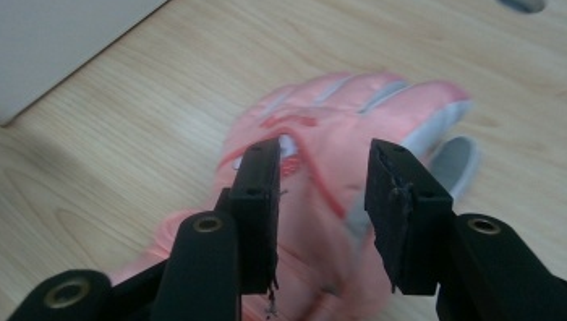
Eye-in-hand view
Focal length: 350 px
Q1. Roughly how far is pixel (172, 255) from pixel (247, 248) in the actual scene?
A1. 0.019 m

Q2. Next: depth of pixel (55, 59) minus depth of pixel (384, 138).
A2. 0.111 m

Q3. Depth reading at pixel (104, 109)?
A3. 0.254 m

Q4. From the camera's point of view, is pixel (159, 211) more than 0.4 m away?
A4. no

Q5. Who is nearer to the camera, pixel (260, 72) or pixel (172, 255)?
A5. pixel (172, 255)

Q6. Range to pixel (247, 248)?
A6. 0.077 m

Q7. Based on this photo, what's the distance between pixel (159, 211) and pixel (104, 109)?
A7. 0.093 m

